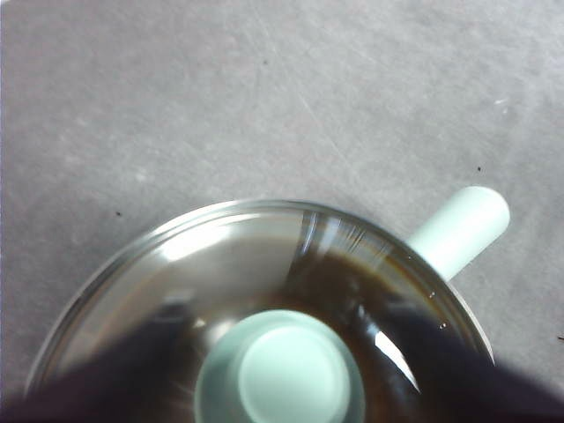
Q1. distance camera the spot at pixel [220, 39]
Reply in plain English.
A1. 17.2 inches from the camera.

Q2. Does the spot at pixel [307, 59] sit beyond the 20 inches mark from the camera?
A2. No

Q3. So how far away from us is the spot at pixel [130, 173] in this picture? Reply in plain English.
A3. 13.3 inches.

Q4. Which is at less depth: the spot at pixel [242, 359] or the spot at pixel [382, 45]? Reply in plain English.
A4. Closer: the spot at pixel [242, 359]

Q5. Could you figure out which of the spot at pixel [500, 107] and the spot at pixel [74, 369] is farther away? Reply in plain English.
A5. The spot at pixel [500, 107], it's more distant.

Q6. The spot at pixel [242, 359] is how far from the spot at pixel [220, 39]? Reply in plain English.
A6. Roughly 16.1 inches in a straight line.

